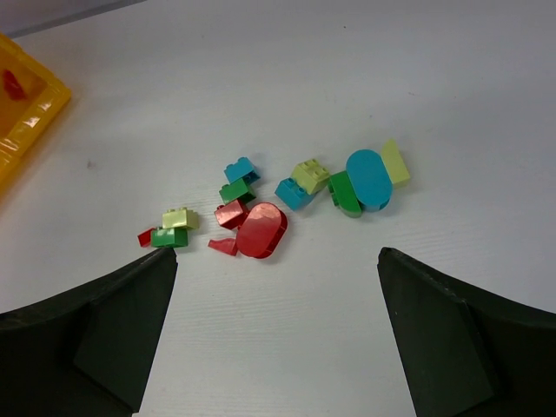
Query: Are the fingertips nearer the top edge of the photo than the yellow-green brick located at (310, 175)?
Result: No.
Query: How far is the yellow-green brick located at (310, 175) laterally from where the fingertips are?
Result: For the yellow-green brick located at (310, 175): 3.7 centimetres right.
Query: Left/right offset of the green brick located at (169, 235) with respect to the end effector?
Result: Approximately 12.3 centimetres left.
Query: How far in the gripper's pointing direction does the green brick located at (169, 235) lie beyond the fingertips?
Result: 15.1 centimetres or so.
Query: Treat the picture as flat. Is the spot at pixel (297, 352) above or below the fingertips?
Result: The spot at pixel (297, 352) appears below the fingertips in the picture.
